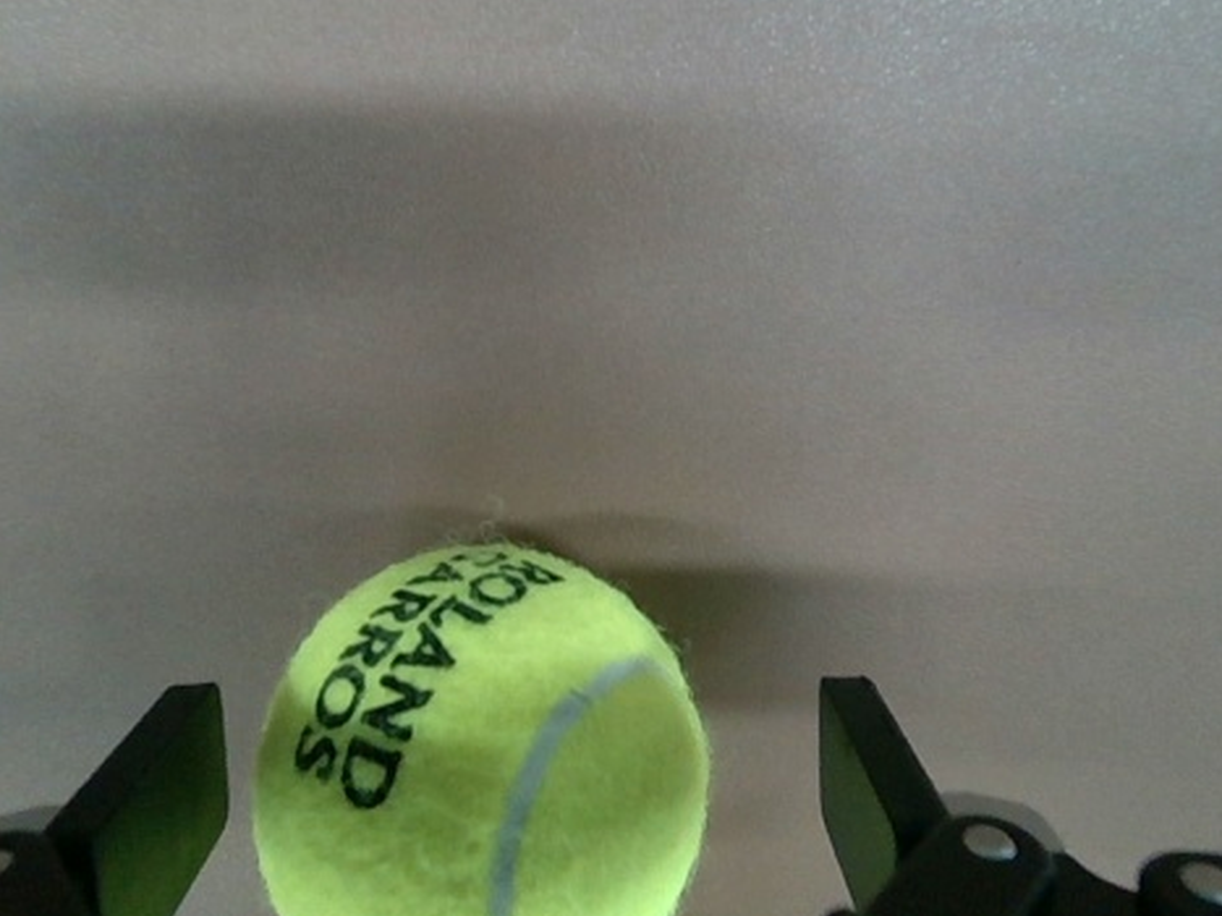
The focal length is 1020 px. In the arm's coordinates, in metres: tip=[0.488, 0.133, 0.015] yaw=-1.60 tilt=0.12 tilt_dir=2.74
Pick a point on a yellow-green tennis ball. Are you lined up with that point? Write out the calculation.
Yellow-green tennis ball: pixel (485, 778)
Spot straight below the gripper: (534, 633)
Error right in the picture ~ 0.000 m
Error up in the picture ~ 0.019 m, ignoring height (the point only appears below the landing spot because of the viewpoint)
Picture right, in the arm's axes = (cos(yaw), sin(yaw)) = (cos(-1.60), sin(-1.60)) = (-0.029, -1.000)
Picture up, in the arm's axes = (-sin(yaw), cos(yaw)) = (1.000, -0.029)
Move = error right * picture right + error up * picture up = 0.000 * (-0.029, -1.000) + 0.019 * (1.000, -0.029) = (0.019, -0.001) m
Target = tip + move = (0.488, 0.133) + (0.019, -0.001) = (0.507, 0.132) m
Distance to move = sqrt(0.019**2 + (-0.001)**2) = 0.019 m
Lined up (within 0.02 m)? 0.019 < 0.02, so yes
